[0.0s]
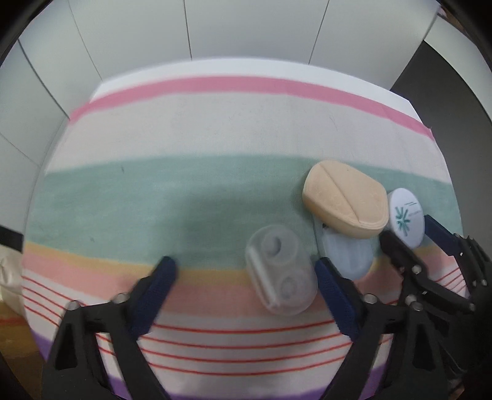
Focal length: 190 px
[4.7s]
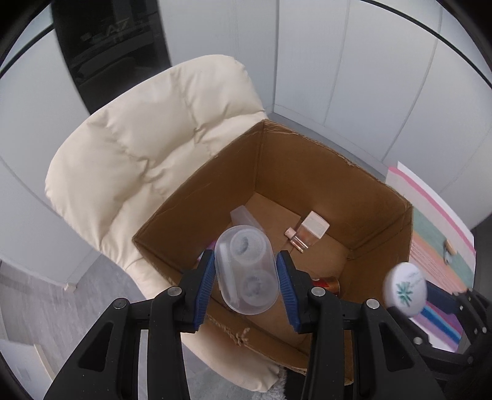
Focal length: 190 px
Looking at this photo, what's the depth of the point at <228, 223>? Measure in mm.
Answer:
421mm
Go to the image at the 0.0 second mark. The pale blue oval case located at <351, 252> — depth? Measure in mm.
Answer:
105mm
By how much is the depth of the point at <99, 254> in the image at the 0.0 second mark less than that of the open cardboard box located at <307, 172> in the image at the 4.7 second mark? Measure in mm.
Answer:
206mm
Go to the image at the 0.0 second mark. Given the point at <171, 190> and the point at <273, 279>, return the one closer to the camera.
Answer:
the point at <273, 279>
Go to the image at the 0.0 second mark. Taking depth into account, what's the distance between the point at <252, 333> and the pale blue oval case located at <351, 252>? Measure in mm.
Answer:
81mm
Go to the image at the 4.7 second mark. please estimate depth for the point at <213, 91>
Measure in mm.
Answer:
348mm
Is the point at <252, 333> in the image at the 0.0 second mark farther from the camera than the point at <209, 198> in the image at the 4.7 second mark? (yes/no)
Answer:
no
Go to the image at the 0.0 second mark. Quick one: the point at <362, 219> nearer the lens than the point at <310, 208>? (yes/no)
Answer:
yes
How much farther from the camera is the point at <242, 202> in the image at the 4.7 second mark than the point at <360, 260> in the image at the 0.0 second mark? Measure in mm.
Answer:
325mm
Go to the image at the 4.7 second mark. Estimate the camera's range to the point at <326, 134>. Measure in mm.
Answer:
1147mm
